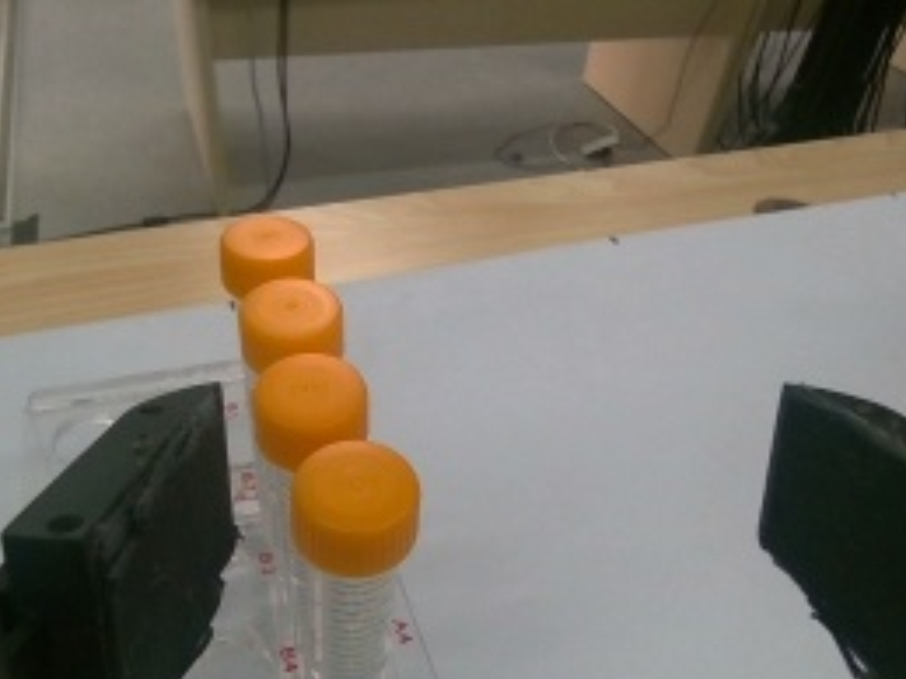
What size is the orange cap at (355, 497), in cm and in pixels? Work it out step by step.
Real size ≈ 2.2 cm
Endpoints: (355, 442), (355, 575)
Size in the image = 575 − 442 = 133 px
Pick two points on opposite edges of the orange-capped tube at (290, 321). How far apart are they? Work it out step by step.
Real size ≈ 2.0 cm
Endpoints: (241, 332), (340, 310)
Size in the image = √((340 − 241)² + (332 − 310)²) = 101 px
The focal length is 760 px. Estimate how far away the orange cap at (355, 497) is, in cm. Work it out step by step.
Depth = focal length × real size ÷ size in the image = 760 × 2.2 ÷ 133 = 12.6 cm
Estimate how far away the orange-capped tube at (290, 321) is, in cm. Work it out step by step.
Depth = focal length × real size ÷ size in the image = 760 × 2.0 ÷ 101 = 15.0 cm
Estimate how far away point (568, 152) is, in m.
1.932
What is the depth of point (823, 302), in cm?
37.5
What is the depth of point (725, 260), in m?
0.395
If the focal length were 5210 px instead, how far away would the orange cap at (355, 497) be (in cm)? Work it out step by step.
Depth = focal length × real size ÷ size in the image = 5210 × 2.2 ÷ 133 = 86.2 cm
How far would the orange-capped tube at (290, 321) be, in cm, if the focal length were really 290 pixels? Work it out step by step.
Depth = focal length × real size ÷ size in the image = 290 × 2.0 ÷ 101 = 5.7 cm
